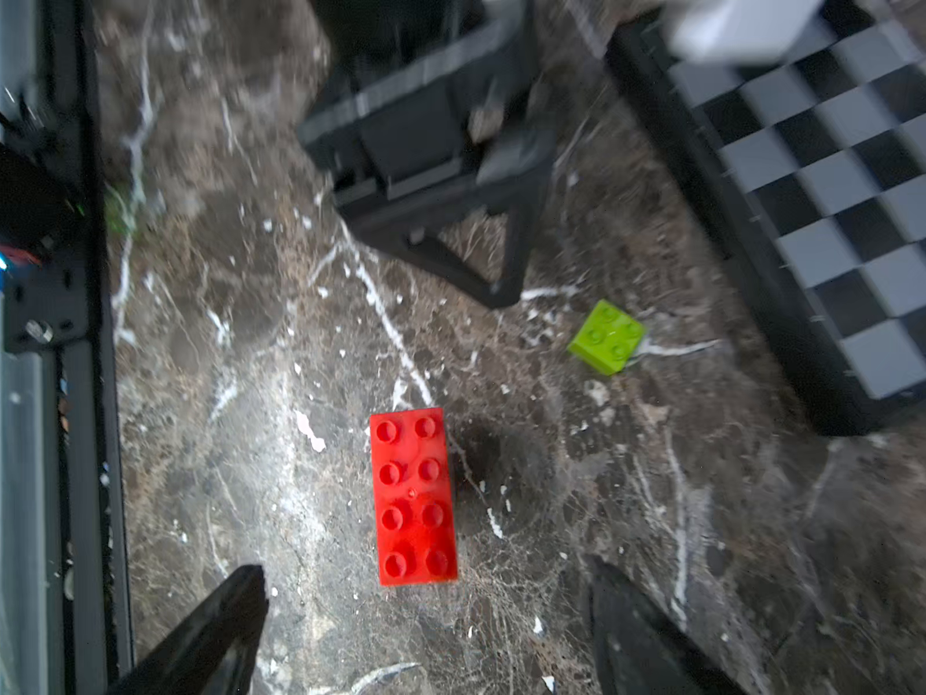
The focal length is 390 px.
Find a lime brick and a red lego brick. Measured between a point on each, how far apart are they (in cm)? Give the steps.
Lime brick: at (609, 336), depth ≈ 23.9 cm
Red lego brick: at (412, 493), depth ≈ 15.9 cm
Offset in the image plane ≈ 13.5 cm
Depth offset = 23.9 − 15.9 = 8.0 cm
Total distance = √(offset in the image plane² + depth offset²) = √(13.5² + 8.0²) = 15.7 cm
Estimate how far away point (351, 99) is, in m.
0.105
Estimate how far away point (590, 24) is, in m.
0.301
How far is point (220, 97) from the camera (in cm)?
32.3
